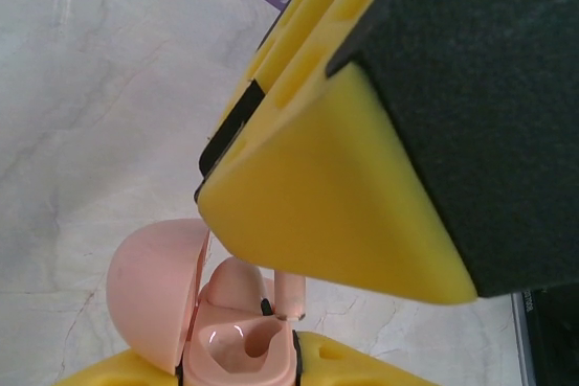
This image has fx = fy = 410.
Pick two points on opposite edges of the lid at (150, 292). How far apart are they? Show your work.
Actual size ~ 2.6 cm
Edge pixels: (138, 353), (165, 221)
Apparent size = sqrt((165 - 138)**2 + (353 - 221)**2) = 135 px
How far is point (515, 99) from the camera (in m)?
0.041
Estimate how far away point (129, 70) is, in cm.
33.0
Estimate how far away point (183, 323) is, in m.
0.066
